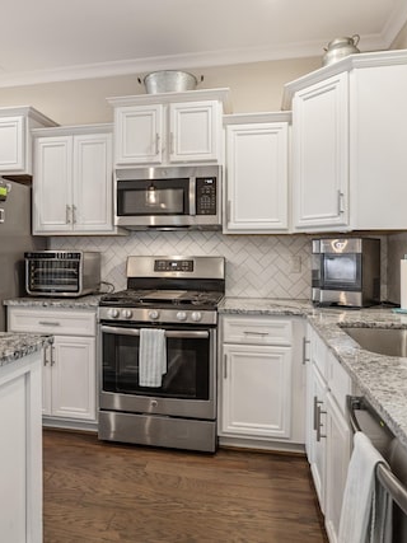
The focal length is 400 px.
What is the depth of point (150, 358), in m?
2.527
